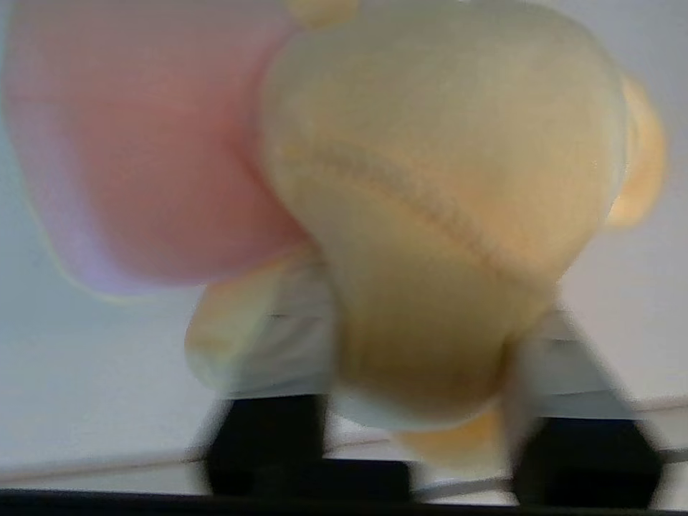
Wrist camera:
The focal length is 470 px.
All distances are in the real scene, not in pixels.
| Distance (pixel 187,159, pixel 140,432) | 4.2 inches |
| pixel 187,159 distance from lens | 7.2 inches |
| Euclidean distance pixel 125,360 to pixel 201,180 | 3.0 inches |
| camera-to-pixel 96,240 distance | 7.2 inches |
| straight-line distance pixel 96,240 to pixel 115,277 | 0.6 inches |
